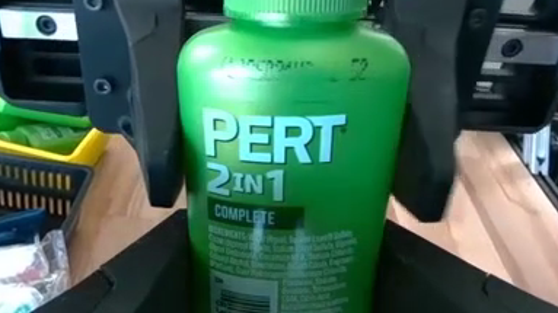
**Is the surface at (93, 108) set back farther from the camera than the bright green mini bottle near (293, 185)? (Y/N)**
Y.

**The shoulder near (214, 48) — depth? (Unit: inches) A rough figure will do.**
About 3 inches.

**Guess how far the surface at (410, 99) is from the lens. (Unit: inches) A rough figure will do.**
About 4 inches.

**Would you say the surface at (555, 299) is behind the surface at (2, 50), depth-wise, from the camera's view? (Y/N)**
Y.

